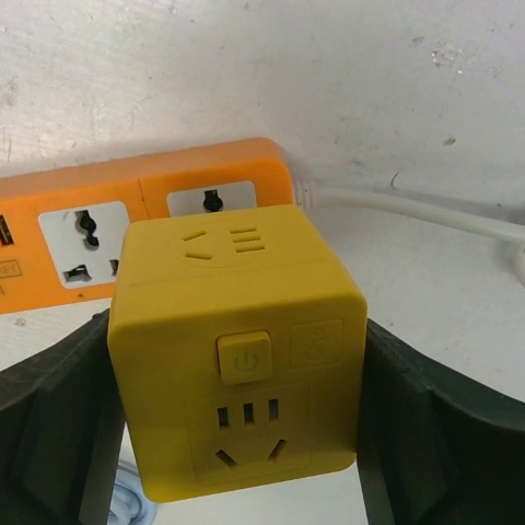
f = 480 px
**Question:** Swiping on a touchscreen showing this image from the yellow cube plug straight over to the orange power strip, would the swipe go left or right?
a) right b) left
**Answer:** b

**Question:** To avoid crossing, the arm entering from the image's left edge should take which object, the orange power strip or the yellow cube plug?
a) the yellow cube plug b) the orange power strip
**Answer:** b

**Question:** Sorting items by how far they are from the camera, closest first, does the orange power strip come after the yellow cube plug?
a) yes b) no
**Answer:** a

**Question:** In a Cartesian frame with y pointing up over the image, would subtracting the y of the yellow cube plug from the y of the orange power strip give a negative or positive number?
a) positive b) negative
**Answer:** a

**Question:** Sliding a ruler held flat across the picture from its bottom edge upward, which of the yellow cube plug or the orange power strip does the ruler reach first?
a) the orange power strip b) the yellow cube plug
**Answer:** b

